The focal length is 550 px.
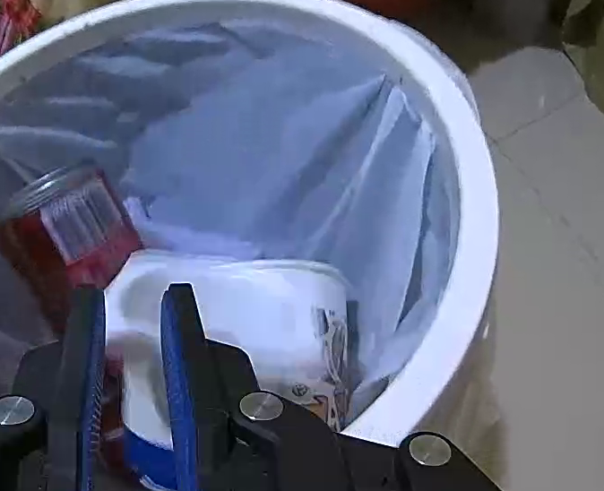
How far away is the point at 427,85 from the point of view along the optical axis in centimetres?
18.7

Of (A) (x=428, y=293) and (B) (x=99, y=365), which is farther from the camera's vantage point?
(A) (x=428, y=293)

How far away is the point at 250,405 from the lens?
3.38 inches

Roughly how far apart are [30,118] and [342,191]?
157 millimetres

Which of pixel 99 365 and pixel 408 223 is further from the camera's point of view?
pixel 408 223

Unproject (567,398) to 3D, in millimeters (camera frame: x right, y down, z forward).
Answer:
(347, 194, 620)

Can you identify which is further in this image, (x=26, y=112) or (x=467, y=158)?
(x=26, y=112)

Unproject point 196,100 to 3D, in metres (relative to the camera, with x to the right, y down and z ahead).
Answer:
(-0.053, -0.074, 0.271)

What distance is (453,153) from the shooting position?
17.0 cm

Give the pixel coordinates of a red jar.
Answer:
[72, 230]

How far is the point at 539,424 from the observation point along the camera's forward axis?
1.992 feet

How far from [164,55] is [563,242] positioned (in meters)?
0.663

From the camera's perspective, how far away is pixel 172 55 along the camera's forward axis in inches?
10.12

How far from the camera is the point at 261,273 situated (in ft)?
0.674

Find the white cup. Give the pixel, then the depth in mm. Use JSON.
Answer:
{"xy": [246, 316], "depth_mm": 195}

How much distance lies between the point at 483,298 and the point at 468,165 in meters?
0.045

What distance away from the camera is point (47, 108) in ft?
0.816

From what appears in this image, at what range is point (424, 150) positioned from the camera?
0.636 feet

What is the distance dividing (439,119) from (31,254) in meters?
0.148
